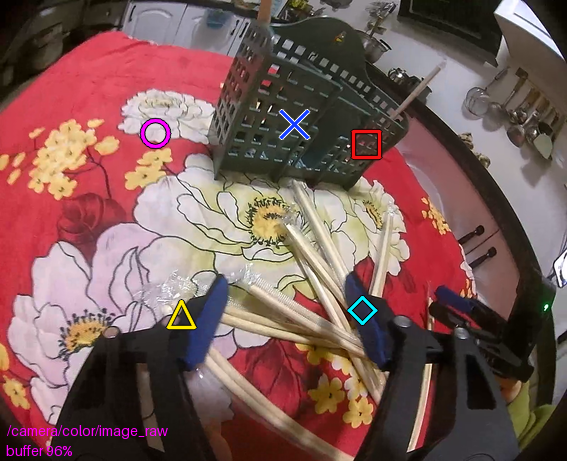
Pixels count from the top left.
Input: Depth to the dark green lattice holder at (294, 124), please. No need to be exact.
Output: 16 cm.
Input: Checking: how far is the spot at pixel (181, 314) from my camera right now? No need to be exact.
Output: Looks like 8 cm.
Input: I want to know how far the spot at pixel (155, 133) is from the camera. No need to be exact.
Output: It's roughly 16 cm from the lens.
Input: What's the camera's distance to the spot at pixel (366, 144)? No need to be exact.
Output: Looks like 20 cm.
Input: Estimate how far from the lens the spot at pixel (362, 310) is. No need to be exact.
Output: Approximately 9 cm.
